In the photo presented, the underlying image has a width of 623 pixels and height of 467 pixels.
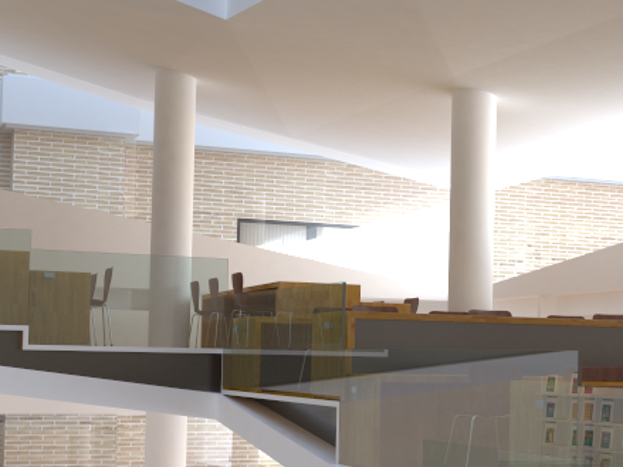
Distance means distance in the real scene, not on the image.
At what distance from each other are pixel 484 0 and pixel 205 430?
794cm

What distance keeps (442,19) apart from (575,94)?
7.55 feet

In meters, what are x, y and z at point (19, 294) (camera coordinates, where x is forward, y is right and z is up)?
(10.34, -2.32, -0.50)

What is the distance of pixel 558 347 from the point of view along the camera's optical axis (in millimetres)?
8906

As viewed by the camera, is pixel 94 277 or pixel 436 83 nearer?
pixel 94 277

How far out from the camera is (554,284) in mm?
13899

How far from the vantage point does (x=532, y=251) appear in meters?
14.7

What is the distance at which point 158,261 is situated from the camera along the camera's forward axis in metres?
10.7

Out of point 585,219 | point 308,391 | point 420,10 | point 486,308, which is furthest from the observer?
point 585,219

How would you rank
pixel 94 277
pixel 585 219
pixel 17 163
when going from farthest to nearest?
1. pixel 17 163
2. pixel 585 219
3. pixel 94 277

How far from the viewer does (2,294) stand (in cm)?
1031

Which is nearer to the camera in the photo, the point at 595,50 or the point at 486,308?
the point at 595,50

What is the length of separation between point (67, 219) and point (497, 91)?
18.4 ft

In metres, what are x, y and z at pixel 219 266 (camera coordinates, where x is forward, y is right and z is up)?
(10.84, -0.77, -0.28)

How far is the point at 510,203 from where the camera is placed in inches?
606

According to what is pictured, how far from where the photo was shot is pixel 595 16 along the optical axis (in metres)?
9.14

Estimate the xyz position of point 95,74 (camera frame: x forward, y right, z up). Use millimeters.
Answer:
(14828, -2431, 1796)

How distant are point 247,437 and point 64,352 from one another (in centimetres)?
180

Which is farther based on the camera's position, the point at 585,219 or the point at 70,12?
the point at 585,219

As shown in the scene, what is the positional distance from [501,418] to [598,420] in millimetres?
874

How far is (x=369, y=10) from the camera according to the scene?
9880 millimetres

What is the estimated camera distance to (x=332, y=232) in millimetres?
16139

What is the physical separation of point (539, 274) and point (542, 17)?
5.38 m
